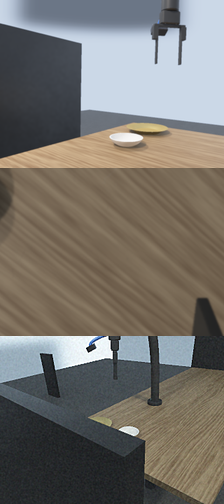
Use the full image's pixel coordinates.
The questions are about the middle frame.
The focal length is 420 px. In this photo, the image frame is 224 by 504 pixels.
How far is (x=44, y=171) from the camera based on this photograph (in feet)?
1.198

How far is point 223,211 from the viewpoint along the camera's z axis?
0.388 m

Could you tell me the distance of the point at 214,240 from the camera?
1.320 ft

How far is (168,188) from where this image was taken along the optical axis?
0.376m

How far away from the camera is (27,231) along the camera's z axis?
39.3cm

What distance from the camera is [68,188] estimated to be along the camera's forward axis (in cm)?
37.4
